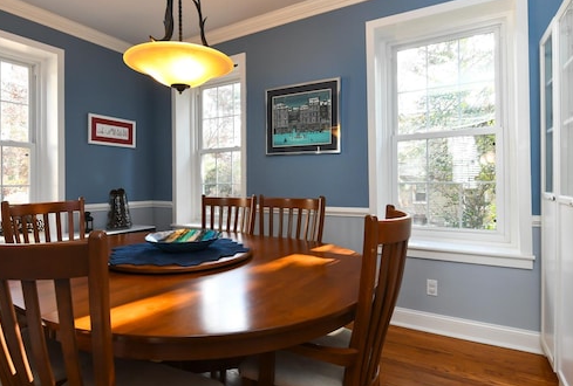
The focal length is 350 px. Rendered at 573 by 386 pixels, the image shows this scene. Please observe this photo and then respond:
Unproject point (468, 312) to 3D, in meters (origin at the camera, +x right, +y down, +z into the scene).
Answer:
(1.21, 0.80, 2.47)

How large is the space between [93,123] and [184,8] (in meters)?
1.40

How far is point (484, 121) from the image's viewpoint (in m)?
2.58

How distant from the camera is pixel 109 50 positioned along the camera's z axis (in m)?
3.44

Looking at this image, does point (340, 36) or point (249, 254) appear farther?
point (340, 36)

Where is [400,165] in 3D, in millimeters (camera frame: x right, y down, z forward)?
(903, -224, 2887)

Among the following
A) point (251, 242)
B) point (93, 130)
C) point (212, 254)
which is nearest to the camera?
point (212, 254)

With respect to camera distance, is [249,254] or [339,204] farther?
[339,204]

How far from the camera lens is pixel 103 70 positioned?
340 cm

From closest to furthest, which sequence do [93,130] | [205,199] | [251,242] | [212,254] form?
[212,254] < [251,242] < [205,199] < [93,130]

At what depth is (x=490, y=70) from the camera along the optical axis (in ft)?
8.42

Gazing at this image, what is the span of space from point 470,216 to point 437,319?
30.3 inches

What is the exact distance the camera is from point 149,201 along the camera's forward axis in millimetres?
3924

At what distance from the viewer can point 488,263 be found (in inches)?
94.9

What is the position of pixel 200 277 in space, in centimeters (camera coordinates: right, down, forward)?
(-32, 32, 132)

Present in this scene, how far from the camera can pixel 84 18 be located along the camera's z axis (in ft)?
9.90

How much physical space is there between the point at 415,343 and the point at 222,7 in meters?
2.99

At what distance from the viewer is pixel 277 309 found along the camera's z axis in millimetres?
1009

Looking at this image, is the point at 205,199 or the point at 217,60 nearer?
the point at 217,60

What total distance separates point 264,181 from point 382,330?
87.5 inches

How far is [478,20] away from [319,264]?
87.3 inches

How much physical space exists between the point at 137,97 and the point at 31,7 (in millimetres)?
1198

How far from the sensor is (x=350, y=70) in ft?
9.32
